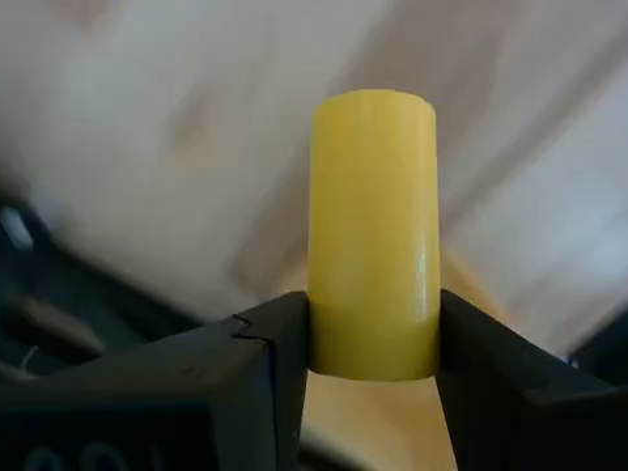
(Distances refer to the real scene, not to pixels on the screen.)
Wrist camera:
- pixel 178,212 to pixel 437,449 straight line: 19.4 centimeters.
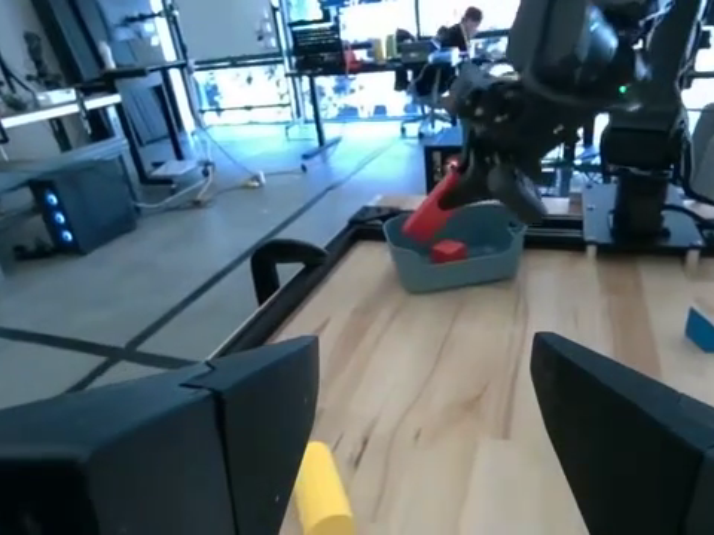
- pixel 272,501 to pixel 183,287 straight line: 258.0 centimeters.
